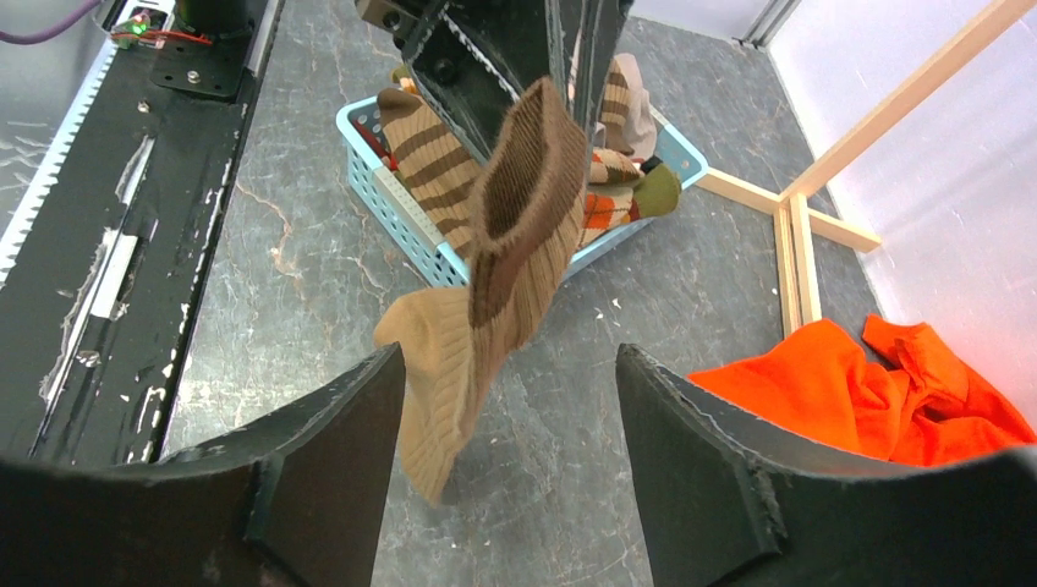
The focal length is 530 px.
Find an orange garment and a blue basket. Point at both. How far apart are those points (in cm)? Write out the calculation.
Orange garment: pixel (920, 415), depth: about 51.5 cm
Blue basket: pixel (376, 184), depth: about 40.4 cm
Gap in the image plane: about 54.4 cm
Depth gap = 51.5 - 40.4 = 11.1 cm
Straight-line distance = sqrt(gap in the image plane^2 + depth gap^2) = sqrt(54.4^2 + 11.1^2) = 55.5 cm
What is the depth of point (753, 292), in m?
0.57
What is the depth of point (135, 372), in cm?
35.7
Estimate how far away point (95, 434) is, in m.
0.33
